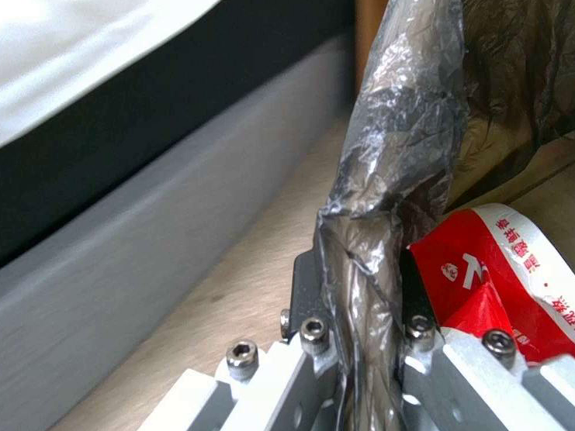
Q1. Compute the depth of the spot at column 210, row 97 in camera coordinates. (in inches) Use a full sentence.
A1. Measured from the camera, the spot at column 210, row 97 is 19.8 inches away.

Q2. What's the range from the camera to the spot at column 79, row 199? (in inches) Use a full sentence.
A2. The distance from the camera to the spot at column 79, row 199 is 15.3 inches.

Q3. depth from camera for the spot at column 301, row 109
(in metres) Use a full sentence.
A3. The camera sees the spot at column 301, row 109 at a depth of 0.692 metres.

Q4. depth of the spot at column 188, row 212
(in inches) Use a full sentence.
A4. The spot at column 188, row 212 lies at roughly 19.8 inches from the camera.

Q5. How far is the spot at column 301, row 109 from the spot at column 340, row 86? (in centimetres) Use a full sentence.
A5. Going straight from the spot at column 301, row 109 to the spot at column 340, row 86 covers 12.4 centimetres.

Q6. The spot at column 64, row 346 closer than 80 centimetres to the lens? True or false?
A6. True

